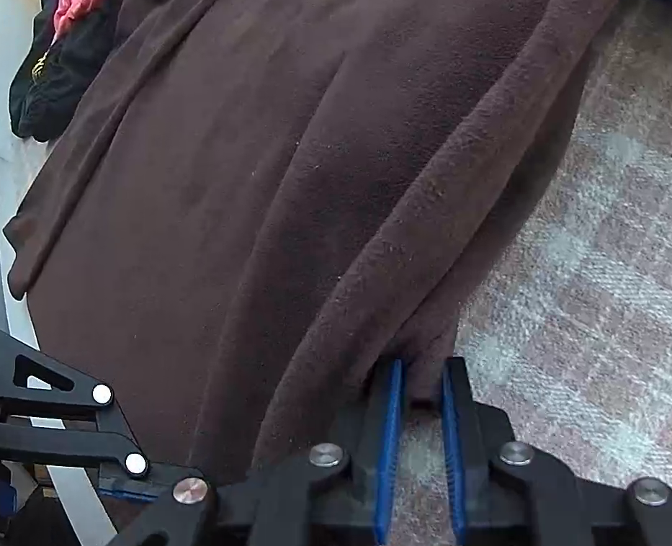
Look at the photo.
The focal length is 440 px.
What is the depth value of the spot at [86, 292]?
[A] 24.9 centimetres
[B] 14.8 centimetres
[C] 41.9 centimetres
A
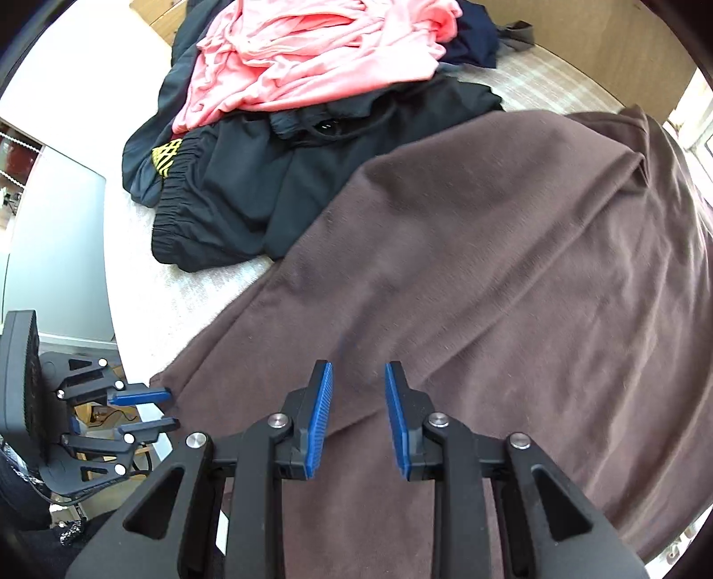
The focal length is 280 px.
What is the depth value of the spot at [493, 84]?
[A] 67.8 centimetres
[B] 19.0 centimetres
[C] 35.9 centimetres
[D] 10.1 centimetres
B
